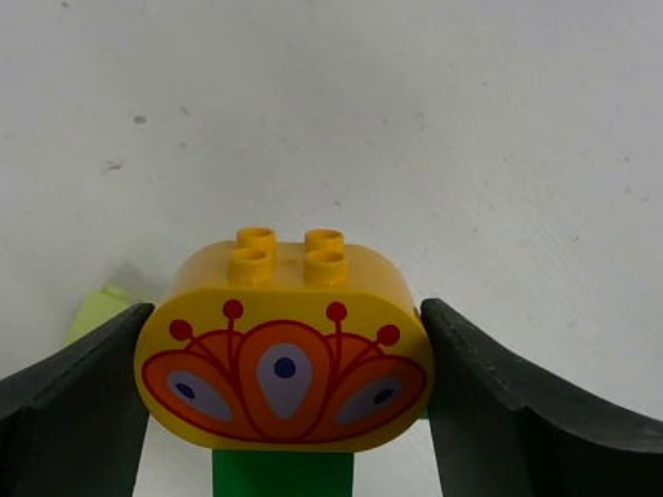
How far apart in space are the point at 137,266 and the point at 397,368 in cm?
19.2

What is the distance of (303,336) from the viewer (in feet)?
0.406

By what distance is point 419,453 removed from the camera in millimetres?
303

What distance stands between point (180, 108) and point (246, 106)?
0.109 feet

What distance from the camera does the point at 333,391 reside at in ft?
0.421

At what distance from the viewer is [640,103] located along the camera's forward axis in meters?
0.361

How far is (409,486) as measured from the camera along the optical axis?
11.81 inches

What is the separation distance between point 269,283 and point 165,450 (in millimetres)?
188

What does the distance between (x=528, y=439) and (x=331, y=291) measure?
5.4cm

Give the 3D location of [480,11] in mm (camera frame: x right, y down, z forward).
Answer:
(85, -136, 347)

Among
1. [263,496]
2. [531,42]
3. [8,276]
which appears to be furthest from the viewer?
[531,42]

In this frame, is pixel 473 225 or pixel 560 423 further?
pixel 473 225

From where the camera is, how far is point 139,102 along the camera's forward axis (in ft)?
0.975

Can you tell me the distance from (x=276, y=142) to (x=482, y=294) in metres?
0.133

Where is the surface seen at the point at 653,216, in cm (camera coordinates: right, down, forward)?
(18.4, -1.9, 35.2)

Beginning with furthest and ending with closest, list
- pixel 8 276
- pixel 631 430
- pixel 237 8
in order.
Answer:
pixel 237 8 → pixel 8 276 → pixel 631 430

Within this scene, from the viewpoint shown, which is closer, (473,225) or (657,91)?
(473,225)

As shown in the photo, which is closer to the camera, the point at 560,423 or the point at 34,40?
the point at 560,423

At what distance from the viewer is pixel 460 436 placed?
10.8cm

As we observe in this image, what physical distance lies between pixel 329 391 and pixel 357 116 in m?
0.218

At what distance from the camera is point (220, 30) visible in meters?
0.312

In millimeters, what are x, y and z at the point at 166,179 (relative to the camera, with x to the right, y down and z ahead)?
(-81, -34, 295)

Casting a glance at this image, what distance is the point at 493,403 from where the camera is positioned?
8.8cm
